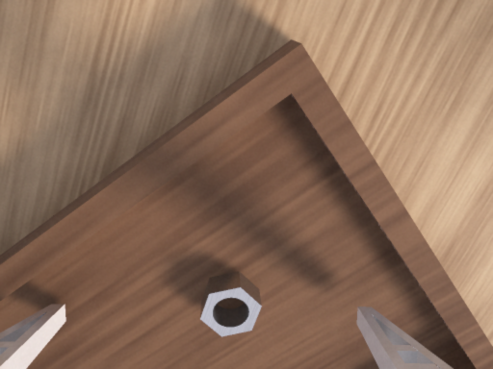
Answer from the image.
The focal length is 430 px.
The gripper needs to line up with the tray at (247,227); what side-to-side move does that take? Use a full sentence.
The TCP must translate sideways to align with the tray, by 0.011 metres right.

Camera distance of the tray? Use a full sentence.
Relative to the camera, the tray sits at a depth of 0.124 metres.

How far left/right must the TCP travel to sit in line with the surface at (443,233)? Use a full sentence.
The left-right offset of the surface at (443,233) with respect to the end effector is 0.072 metres right.

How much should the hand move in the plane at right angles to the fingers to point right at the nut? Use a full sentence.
Lining up the fingers on the nut means moving them 0.006 metres right and 0.002 metres down.

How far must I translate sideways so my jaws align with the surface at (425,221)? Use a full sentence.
The sideways correction needed to align the end effector with the surface at (425,221) is 0.065 metres right.

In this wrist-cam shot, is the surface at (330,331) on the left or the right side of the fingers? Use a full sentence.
With the gripper as reference, the surface at (330,331) sits to the right.

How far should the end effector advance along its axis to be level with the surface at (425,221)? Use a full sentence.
Counting only the direction the gripper points, the surface at (425,221) is ahead of the jaw tips by 0.005 metres.

